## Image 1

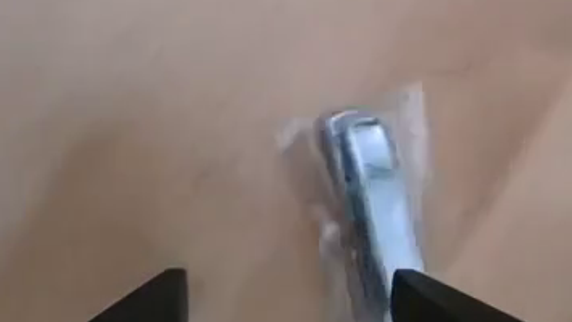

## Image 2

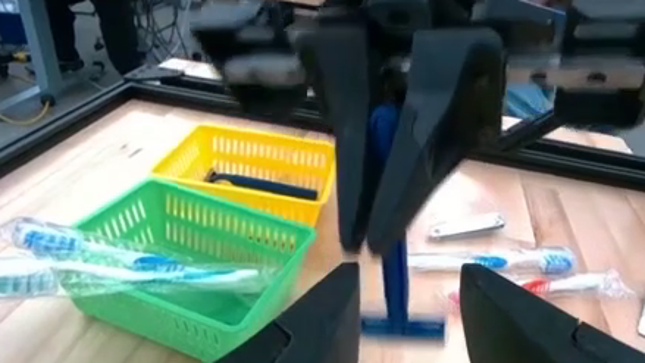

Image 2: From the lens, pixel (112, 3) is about 263.3 cm away.
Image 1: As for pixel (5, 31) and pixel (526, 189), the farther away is pixel (526, 189).
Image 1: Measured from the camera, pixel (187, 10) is 10.6 cm away.
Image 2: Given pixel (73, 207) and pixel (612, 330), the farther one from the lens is pixel (73, 207).
